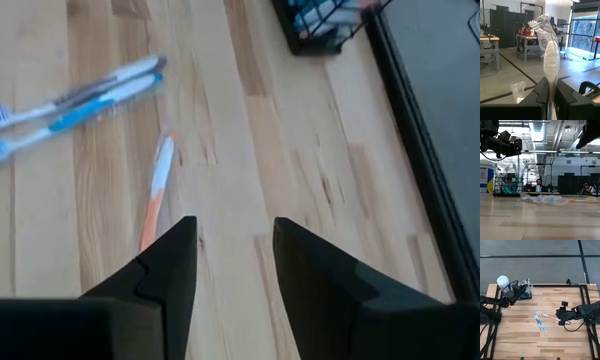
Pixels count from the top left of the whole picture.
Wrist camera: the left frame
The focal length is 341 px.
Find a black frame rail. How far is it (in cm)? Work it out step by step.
Pixel: (413, 140)
Endpoints: (412, 164), (435, 155)
Size in pixels = √((435 − 412)² + (164 − 155)²) = 25 px
Real size ≈ 3.1 cm
Distance = focal length × real size / size in pixels = 341 × 3.1 / 25 = 42.3 cm
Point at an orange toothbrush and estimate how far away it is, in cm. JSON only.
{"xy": [156, 187], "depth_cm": 30.0}
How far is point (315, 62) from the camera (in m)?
0.429
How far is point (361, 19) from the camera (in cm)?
38.6
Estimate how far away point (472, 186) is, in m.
1.912
